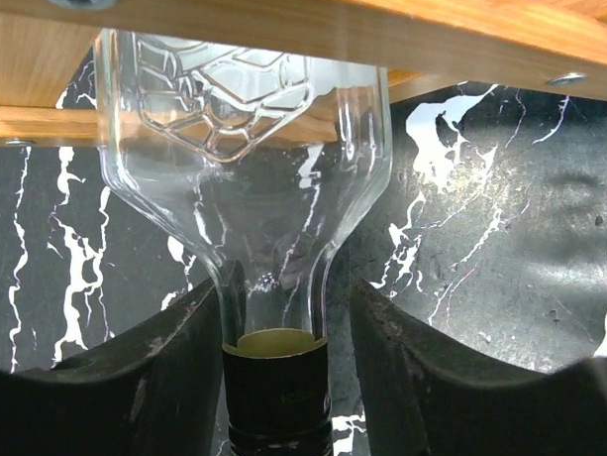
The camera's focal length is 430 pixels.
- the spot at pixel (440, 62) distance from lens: 7.8 cm
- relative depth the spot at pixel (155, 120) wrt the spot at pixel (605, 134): -8.5 cm
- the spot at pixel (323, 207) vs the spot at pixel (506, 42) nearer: the spot at pixel (506, 42)
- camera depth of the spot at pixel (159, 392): 7.2 cm
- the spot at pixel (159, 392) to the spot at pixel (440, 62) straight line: 7.7 cm
